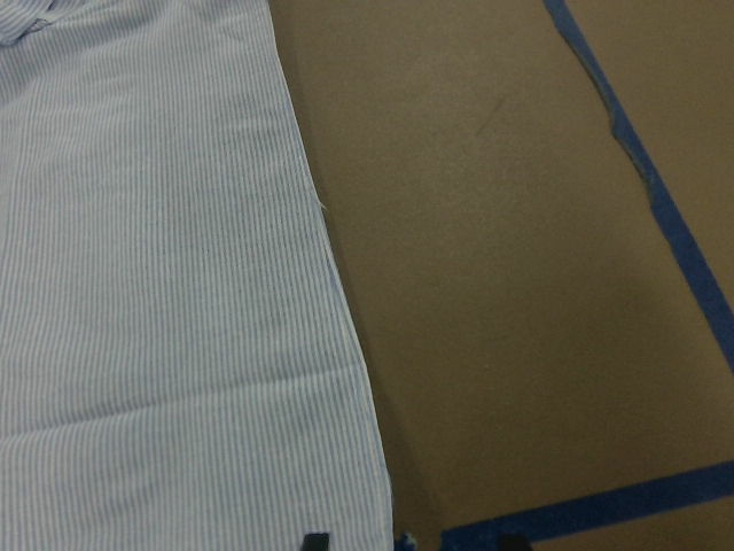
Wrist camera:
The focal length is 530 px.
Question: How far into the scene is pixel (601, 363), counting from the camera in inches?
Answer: About 7.6 inches

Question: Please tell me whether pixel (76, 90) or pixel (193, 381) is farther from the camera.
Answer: Pixel (76, 90)

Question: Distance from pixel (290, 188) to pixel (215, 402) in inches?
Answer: About 3.9 inches

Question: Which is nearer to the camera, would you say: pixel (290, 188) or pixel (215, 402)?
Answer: Pixel (215, 402)

